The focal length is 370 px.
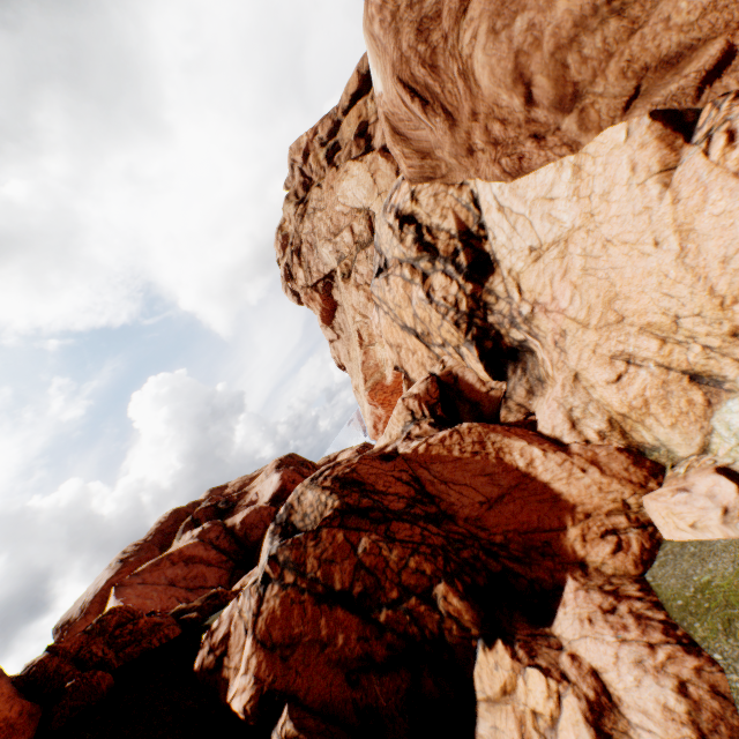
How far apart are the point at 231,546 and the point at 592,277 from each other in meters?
48.5

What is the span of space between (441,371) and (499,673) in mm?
9315

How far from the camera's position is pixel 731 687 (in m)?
3.99

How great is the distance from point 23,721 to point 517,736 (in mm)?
10156

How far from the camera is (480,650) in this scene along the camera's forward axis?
6254 millimetres

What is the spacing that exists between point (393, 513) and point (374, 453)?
3228mm

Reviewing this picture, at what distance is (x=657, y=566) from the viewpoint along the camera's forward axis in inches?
232

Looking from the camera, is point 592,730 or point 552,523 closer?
point 592,730

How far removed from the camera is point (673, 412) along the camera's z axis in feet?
23.3

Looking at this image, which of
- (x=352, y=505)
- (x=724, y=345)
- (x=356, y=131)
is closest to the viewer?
(x=724, y=345)

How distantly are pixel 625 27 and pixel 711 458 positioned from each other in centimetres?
804

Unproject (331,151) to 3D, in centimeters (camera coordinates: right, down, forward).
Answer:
(-333, -1933, 3281)

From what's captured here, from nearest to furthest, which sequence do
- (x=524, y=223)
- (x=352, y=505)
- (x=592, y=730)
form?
(x=592, y=730), (x=352, y=505), (x=524, y=223)

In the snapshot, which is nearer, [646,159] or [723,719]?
[723,719]

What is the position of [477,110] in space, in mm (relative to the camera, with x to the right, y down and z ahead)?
(2936, -7049, 10047)

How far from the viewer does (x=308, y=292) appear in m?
34.7

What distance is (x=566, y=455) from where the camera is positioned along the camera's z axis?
8.36 m

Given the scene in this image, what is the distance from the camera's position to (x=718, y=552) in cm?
523

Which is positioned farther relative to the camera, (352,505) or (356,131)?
(356,131)

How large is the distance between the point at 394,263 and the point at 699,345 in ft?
34.4

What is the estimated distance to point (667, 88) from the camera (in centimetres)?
710

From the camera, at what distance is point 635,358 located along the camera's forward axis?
7.71 m

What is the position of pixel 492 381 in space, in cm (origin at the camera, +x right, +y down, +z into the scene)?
(411, 41, 1236)
